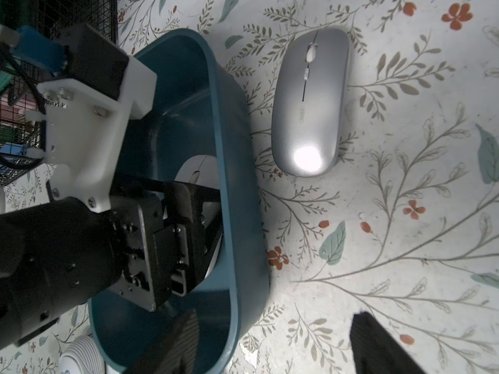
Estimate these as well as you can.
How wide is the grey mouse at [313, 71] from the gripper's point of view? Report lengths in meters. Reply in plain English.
The width across the grey mouse at [313, 71] works out to 0.055m.
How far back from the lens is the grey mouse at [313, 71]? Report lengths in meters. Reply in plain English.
The grey mouse at [313, 71] has a depth from the camera of 0.183m.
